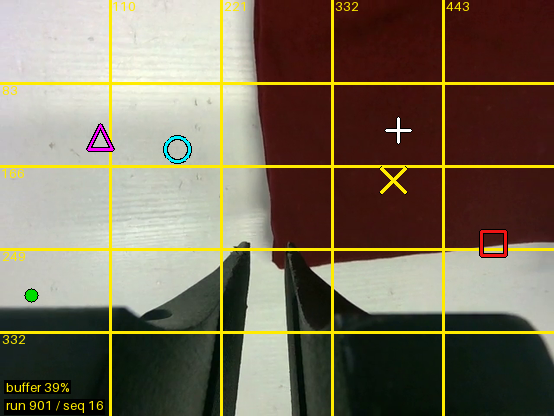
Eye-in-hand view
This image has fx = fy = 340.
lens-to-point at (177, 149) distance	20.4 cm
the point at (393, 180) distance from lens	21.0 cm
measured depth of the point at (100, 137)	19.6 cm
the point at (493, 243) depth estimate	22.5 cm
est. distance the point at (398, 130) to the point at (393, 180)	3.1 cm
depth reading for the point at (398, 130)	20.4 cm
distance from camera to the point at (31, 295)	21.5 cm
